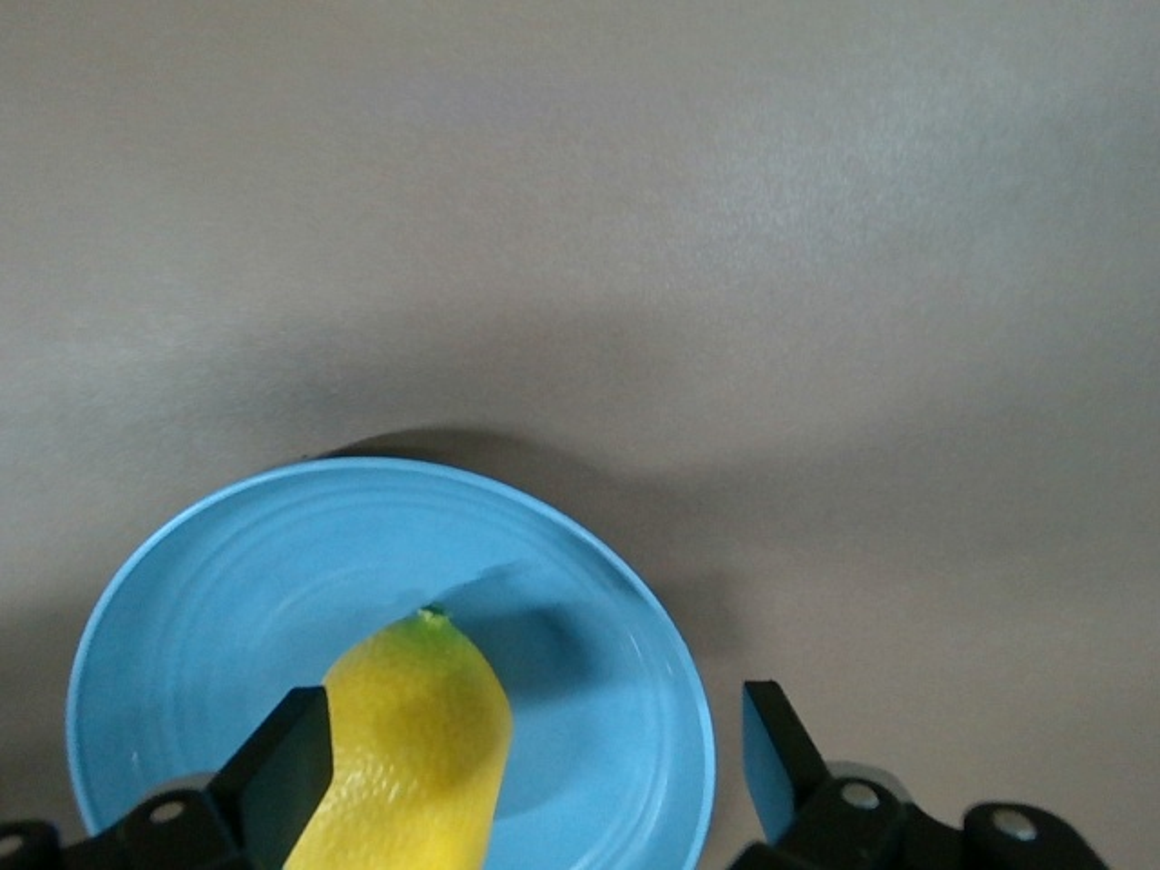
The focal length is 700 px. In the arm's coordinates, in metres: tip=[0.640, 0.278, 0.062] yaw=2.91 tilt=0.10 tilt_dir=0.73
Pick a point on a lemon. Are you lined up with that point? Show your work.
Lemon: at (421, 715)
Spot straight below the gripper: (556, 602)
Offset right in the picture ≈ -0.031 m
Offset up in the picture ≈ -0.015 m
Picture right, in the arm's axes = (cos(yaw), sin(yaw)) = (cos(2.91), sin(2.91)) = (-0.973, 0.230)
Picture up, in the arm's axes = (-sin(yaw), cos(yaw)) = (-0.230, -0.973)
Move = offset right × picture right + offset up × picture up = -0.031 × (-0.973, 0.230) + (-0.015) × (-0.230, -0.973) = (0.034, 0.007) m
Goal = tip + move = (0.640, 0.278) + (0.034, 0.007) = (0.674, 0.285) m
Length of the move = √(0.034² + 0.007²) = 0.035 m
Lined up (within 0.02 m)? 0.035 ≥ 0.02, so no
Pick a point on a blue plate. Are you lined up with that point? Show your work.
Blue plate: at (240, 602)
Spot straight below the gripper: (556, 602)
Offset right in the picture ≈ -0.097 m
Offset up in the picture ≈ 0.001 m
Picture right, in the arm's axes = (cos(yaw), sin(yaw)) = (cos(2.91), sin(2.91)) = (-0.973, 0.230)
Picture up, in the arm's axes = (-sin(yaw), cos(yaw)) = (-0.230, -0.973)
Move = offset right × picture right + offset up × picture up = -0.097 × (-0.973, 0.230) + 0.001 × (-0.230, -0.973) = (0.094, -0.023) m
Goal = tip + move = (0.640, 0.278) + (0.094, -0.023) = (0.734, 0.255) m
Length of the move = √(0.094² + (-0.023)²) = 0.097 m
Lined up (within 0.02 m)? 0.097 ≥ 0.02, so no
